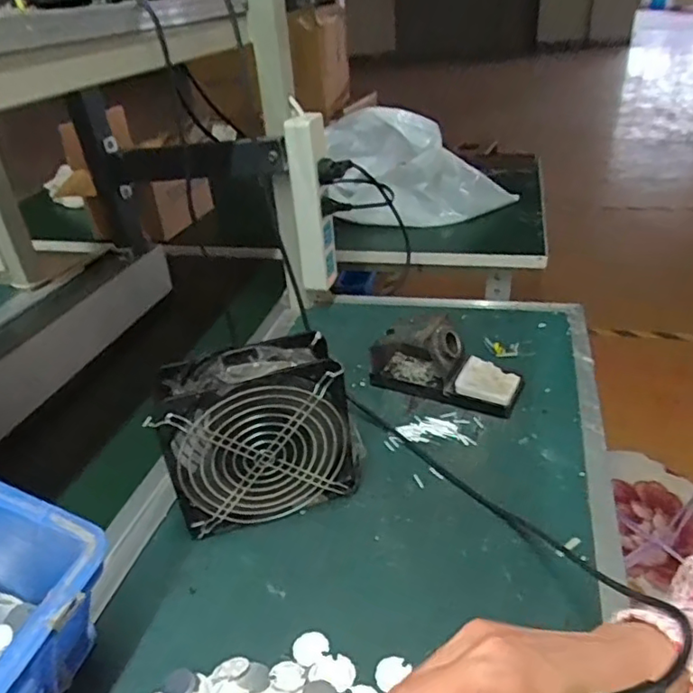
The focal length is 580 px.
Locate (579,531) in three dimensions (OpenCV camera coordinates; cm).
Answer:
(19.1, 15.2, 47.4)

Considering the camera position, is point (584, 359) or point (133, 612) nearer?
point (133, 612)

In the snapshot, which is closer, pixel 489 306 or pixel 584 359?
pixel 584 359

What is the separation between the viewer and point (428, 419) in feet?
1.979

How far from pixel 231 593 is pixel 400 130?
0.795 meters

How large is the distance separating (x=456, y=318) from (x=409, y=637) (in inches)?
17.94

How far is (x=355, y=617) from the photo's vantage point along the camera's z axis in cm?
42.9

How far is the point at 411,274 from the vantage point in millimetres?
1000

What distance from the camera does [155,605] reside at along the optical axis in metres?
0.453

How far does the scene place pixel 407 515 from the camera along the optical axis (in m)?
0.504

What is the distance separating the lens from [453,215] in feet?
3.443

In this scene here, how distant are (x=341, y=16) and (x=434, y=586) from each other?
2.374 m

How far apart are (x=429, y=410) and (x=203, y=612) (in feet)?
0.970

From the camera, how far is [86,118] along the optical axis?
27.65 inches

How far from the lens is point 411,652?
0.407 m

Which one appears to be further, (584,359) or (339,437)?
(584,359)

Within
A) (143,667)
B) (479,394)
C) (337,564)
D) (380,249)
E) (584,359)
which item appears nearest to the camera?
(143,667)

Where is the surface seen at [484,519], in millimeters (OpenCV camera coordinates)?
(117, 147, 491)

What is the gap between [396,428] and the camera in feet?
1.950

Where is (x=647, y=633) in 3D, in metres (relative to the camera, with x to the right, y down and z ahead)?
(0.144, 0.138, 0.277)

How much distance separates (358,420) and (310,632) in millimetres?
231

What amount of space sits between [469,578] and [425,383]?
0.817ft

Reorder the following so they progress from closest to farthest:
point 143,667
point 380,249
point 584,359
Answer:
1. point 143,667
2. point 584,359
3. point 380,249
